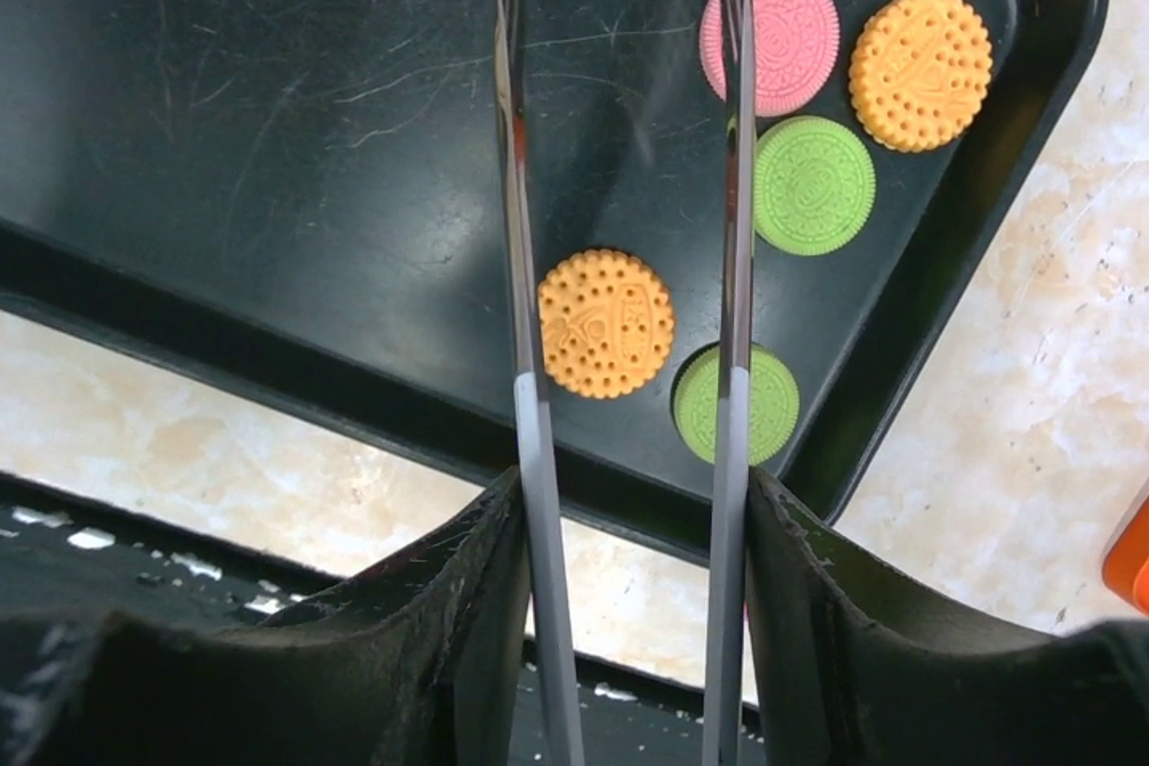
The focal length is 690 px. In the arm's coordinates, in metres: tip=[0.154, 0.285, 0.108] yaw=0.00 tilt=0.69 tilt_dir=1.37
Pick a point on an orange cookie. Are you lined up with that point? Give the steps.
Orange cookie: pixel (605, 324)
Spot straight below the gripper: (603, 400)
Gap right in the picture ≈ 0.001 m
Gap up in the picture ≈ 0.025 m
Picture right, in the arm's axes = (cos(yaw), sin(yaw)) = (cos(0.00), sin(0.00)) = (1.000, 0.000)
Picture up, in the arm's axes = (-sin(yaw), cos(yaw)) = (0.000, 1.000)
Move = gap right · picture right + gap up · picture up = 0.001 · (1.000, 0.000) + 0.025 · (0.000, 1.000) = (0.001, 0.025) m
New position = tip + move = (0.154, 0.285) + (0.001, 0.025) = (0.155, 0.310) m
Length of the move = √(0.001² + 0.025²) = 0.025 m
Lined up (within 0.02 m)? 0.025 ≥ 0.02, so no
